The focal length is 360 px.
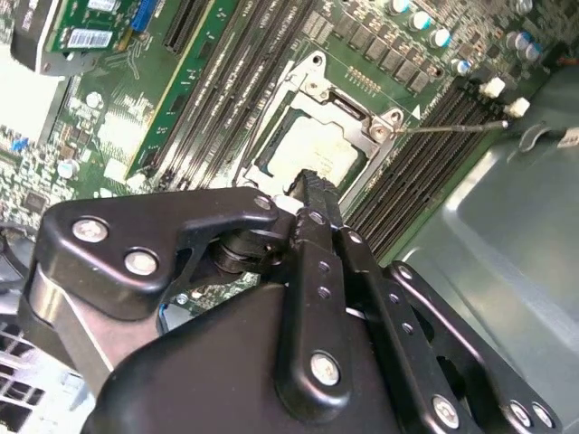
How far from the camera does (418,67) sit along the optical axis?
197 mm

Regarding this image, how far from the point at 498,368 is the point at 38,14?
175 mm

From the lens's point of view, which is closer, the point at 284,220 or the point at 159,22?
the point at 284,220

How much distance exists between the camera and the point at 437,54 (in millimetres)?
195

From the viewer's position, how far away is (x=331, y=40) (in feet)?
0.622

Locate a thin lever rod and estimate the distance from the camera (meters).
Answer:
(452, 128), 0.210 meters

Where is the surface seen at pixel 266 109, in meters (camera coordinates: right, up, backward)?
(-0.012, 0.059, -0.202)

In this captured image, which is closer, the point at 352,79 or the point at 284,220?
the point at 284,220

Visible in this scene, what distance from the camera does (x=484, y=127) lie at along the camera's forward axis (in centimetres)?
20.9

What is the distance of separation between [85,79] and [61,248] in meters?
0.165

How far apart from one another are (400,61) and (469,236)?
105mm

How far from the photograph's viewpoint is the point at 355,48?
192mm

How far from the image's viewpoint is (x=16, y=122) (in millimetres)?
191

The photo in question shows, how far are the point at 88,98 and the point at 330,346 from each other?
0.634ft

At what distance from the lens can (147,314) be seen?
6.9 cm

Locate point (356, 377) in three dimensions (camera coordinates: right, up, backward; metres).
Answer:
(0.014, -0.033, -0.072)

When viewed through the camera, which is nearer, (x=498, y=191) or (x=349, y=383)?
(x=349, y=383)

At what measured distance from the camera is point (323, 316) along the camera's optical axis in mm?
75
